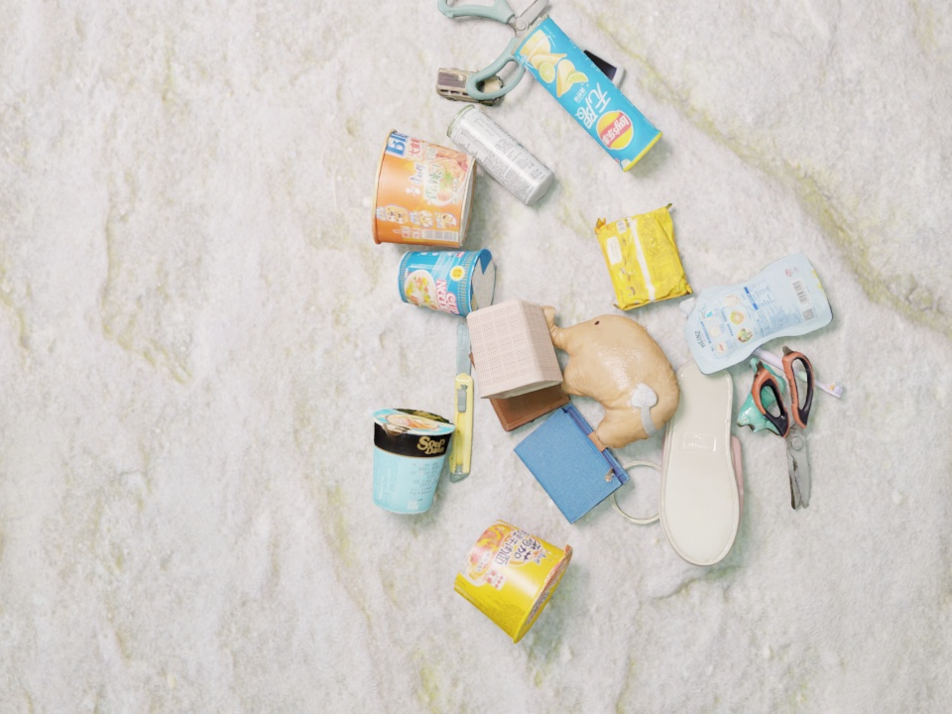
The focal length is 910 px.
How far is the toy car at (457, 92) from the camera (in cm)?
122.1
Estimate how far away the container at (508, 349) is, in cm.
116.8
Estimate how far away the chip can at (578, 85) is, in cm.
117.4
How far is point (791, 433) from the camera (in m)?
1.188
